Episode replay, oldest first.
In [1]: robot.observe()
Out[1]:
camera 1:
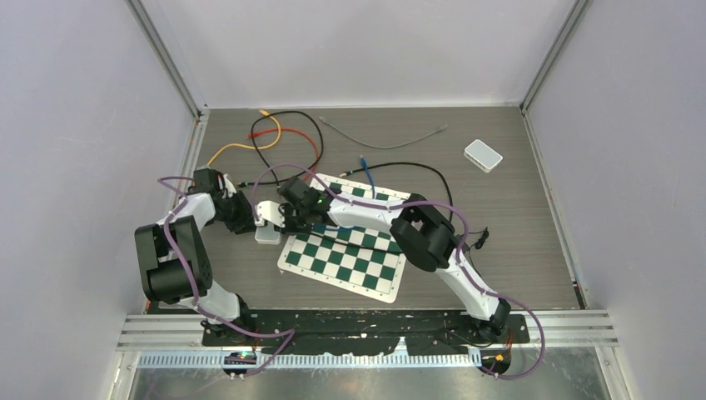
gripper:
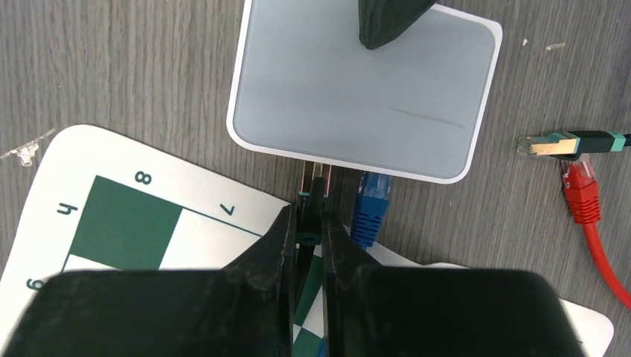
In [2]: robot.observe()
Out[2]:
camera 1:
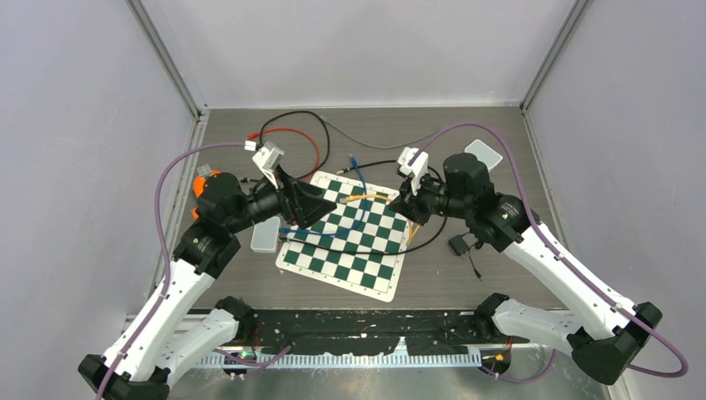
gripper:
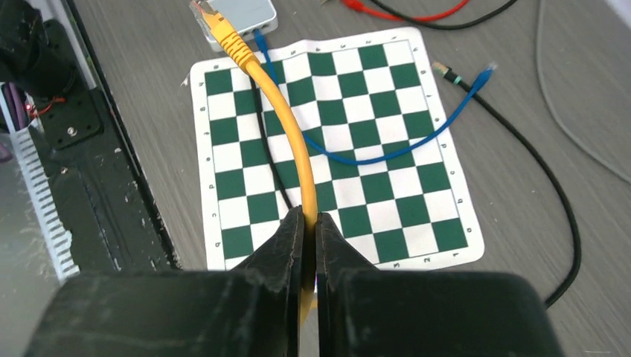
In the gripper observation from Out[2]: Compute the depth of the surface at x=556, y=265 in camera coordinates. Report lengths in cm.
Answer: 38.8 cm.
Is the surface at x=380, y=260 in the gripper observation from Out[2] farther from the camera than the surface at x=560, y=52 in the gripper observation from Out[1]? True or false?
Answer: True.
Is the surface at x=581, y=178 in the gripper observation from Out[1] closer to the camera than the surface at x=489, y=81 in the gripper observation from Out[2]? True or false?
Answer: True.
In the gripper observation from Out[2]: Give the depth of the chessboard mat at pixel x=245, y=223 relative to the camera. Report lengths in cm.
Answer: 40.3 cm.
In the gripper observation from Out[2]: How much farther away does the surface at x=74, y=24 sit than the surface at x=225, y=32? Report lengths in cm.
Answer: 34.0 cm.
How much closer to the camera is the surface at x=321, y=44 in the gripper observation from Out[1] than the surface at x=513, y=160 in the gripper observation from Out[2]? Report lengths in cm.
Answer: 30.2 cm.
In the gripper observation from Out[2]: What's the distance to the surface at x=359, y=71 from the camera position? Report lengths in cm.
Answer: 45.0 cm.
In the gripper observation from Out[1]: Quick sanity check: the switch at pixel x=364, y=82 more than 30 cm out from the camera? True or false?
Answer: False.
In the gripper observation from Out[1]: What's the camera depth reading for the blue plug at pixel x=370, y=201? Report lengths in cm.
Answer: 13.7 cm.
